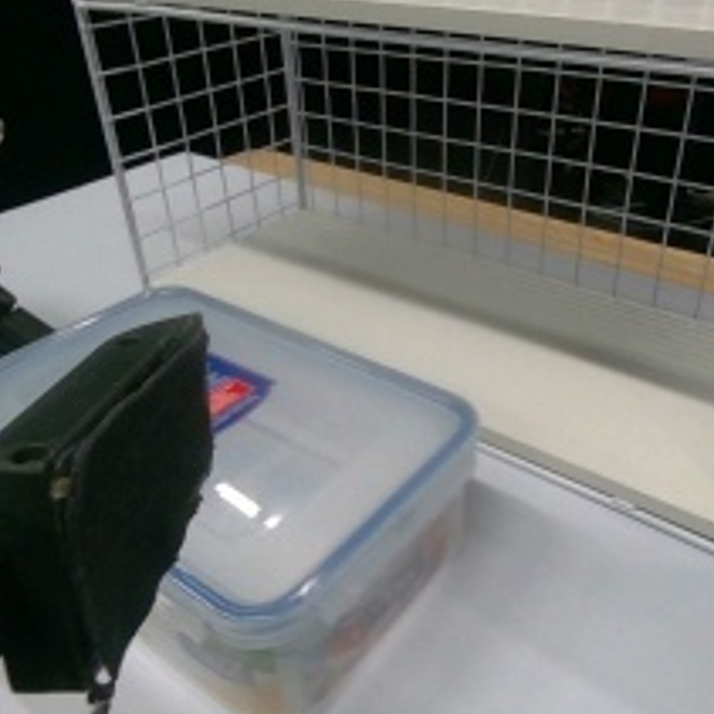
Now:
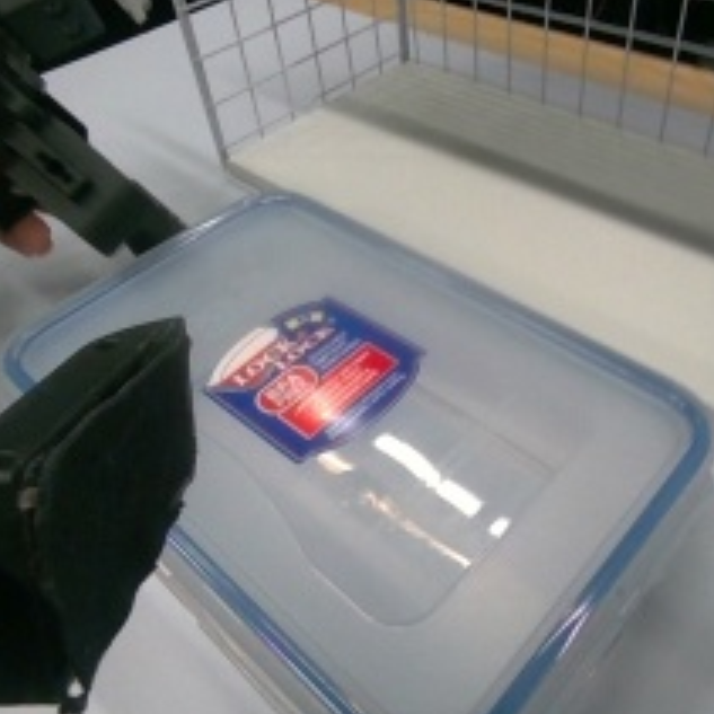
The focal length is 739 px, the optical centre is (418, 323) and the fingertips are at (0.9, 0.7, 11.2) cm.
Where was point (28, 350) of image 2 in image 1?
out of view
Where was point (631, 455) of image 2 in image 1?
[410, 444]
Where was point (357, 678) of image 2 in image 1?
[212, 577]
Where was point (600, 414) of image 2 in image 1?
[391, 418]
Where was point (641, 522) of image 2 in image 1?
[407, 486]
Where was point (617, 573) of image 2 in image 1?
[385, 518]
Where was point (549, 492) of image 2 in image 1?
[336, 477]
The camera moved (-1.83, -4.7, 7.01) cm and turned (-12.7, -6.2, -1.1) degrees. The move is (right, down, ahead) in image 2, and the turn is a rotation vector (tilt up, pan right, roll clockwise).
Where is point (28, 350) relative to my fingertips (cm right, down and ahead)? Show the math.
In image 1: out of view, so can't triangulate
Depth ≈ 22.9 cm
Right of the camera = (x - centre x) × depth / focal length = (28 - 418) × 22.9 / 739 = -12.1 cm
Down from the camera = (y - centre y) × depth / focal length = (350 - 323) × 22.9 / 739 = 0.8 cm
From the fingertips = (right, down, depth) - fingertips = (-12.1, 0.8, 22.9) - (0.9, 0.7, 11.2) = (-13.0, 0.1, 11.7) cm
If I closed now, would that point be between the fingertips? no
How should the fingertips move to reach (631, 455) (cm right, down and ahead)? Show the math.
In image 1: (410, 444)
Lens distortion: small
With the camera's turn undone = (410, 444) rotated by (12.7, 6.2, 1.1) degrees = (489, 280)
Shift in y = 280 - 455 = -175 px
Pixels from centre = 280 - 323 = -43 px
Depth = (focal length × move down - pixels from centre × move ahead) / shift = (739 × (-4.7) - (-43) × 7.01) / (-175) = (-3473.3 - (-301.43)) / (-175) = -3171.87 / (-175) = 18.1 cm
Right of the camera = (x - centre x) × depth / focal length = (631 - 418) × 18.1 / 739 = 5.2 cm
Down from the camera = (y - centre y) × depth / focal length = (455 - 323) × 18.1 / 739 = 3.2 cm
From the fingertips = (right, down, depth) - fingertips = (5.2, 3.2, 18.1) - (0.9, 0.7, 11.2) = (4.3, 2.5, 6.9) cm
If I closed now, would that point be between the fingertips? no
